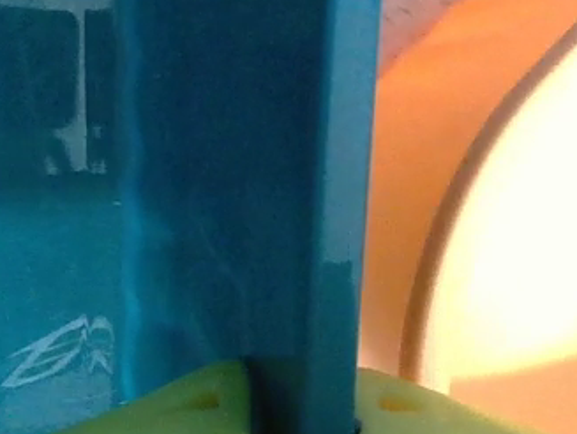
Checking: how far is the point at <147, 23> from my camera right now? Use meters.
0.121
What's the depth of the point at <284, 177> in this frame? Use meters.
0.074
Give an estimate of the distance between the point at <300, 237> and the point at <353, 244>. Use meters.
0.006
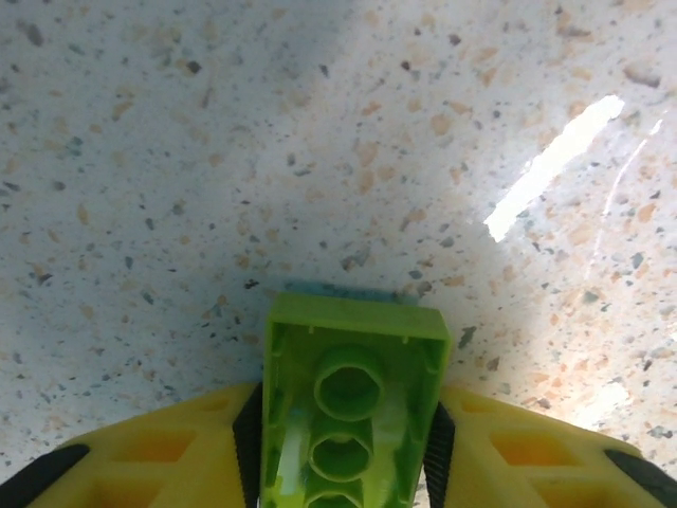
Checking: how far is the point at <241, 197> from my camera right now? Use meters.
0.077
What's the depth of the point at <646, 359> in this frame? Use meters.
0.084
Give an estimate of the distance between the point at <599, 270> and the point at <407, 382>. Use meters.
0.043
